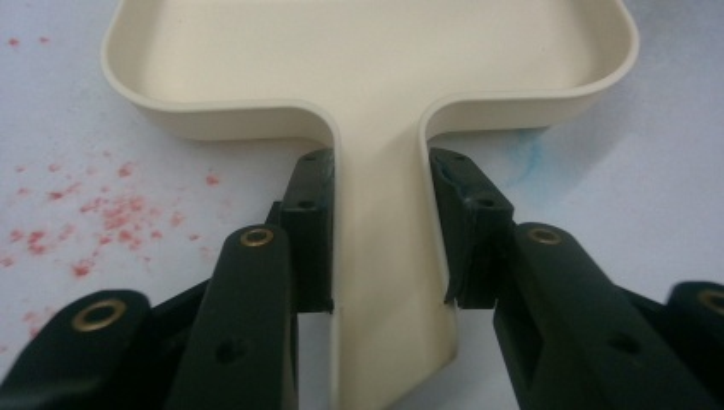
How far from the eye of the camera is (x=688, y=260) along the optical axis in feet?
0.395

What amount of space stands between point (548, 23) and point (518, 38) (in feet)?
0.053

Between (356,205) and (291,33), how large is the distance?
7.8 centimetres

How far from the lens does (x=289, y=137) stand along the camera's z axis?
121mm

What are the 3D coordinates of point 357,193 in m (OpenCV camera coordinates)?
(-0.001, -0.003, 0.110)

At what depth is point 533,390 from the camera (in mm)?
62

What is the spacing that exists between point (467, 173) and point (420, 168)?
1.6 centimetres

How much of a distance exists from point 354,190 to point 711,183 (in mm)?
127

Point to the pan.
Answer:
(376, 52)

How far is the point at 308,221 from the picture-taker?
7.5 centimetres

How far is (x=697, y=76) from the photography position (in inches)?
5.68

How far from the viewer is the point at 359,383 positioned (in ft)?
0.297

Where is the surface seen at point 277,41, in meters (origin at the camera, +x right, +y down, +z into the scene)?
(-0.031, -0.062, 0.140)

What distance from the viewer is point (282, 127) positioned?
112 mm

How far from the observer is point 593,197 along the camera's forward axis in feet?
0.419

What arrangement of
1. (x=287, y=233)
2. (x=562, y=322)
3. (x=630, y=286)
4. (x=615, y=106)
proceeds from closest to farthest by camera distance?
1. (x=562, y=322)
2. (x=287, y=233)
3. (x=630, y=286)
4. (x=615, y=106)

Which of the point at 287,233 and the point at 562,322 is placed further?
the point at 287,233

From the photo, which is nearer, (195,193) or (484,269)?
(484,269)
